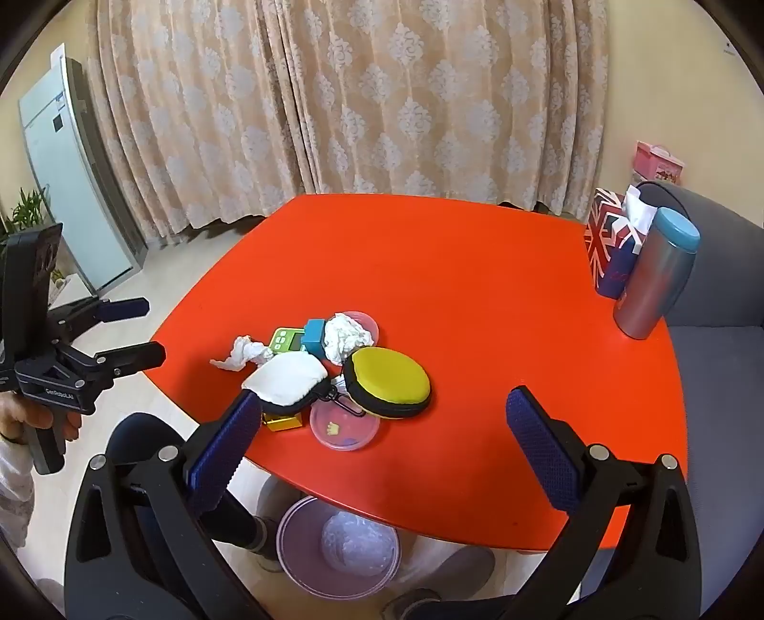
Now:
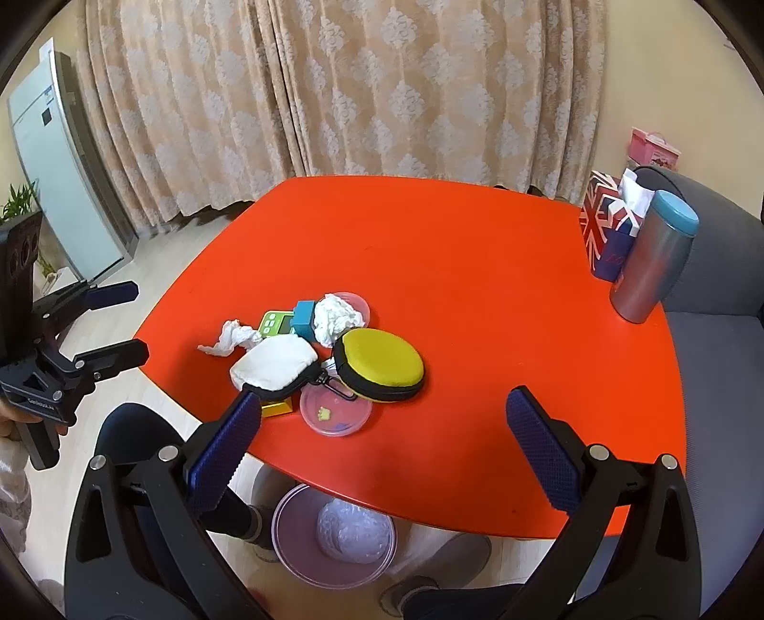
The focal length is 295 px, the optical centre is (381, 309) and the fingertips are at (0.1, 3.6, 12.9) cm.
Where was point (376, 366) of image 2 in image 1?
[384, 384]
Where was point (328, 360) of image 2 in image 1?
[337, 377]
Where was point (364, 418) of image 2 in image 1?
[371, 434]
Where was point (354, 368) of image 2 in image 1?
[362, 386]
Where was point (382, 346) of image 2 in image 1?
[390, 364]
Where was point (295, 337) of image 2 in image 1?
[306, 354]
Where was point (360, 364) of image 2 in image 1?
[369, 381]
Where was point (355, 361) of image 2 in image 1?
[364, 378]
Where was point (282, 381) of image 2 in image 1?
[293, 396]
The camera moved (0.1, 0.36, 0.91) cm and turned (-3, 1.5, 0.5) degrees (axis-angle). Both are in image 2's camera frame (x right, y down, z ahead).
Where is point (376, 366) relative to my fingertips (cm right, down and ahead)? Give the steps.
In image 1: (384, 384)
Lens distortion: small
Corrected for the turn = (384, 384) rotated by (3, -1.5, -0.5) degrees = (377, 368)
Parallax in y = 368 - 366 = 2 px, too small to triangulate
Estimated depth ≈ 22.0 cm
Right of the camera = (x - centre x) × depth / focal length = (376 - 381) × 22.0 / 295 = -0.4 cm
Down from the camera = (y - centre y) × depth / focal length = (366 - 309) × 22.0 / 295 = 4.3 cm
Offset = (right, down, depth) - fingertips = (-0.4, 4.3, 22.0) - (0.1, 3.6, 12.9) = (-0.5, 0.7, 9.1) cm
Is that point where the fingertips would close? no
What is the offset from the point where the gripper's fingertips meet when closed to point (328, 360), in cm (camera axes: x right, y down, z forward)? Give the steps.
In image 1: (337, 377)
Lens distortion: small
Corrected for the turn = (337, 377) rotated by (3, -1.5, -0.5) degrees = (330, 362)
Parallax in x = 330 - 328 = 2 px, too small to triangulate
Estimated depth ≈ 27.6 cm
Right of the camera ≈ -5.1 cm
Down from the camera ≈ 4.9 cm
Offset = (right, down, depth) - fingertips = (-5.1, 4.9, 27.6) - (0.1, 3.6, 12.9) = (-5.2, 1.3, 14.7) cm
Is that point where the fingertips would close? no
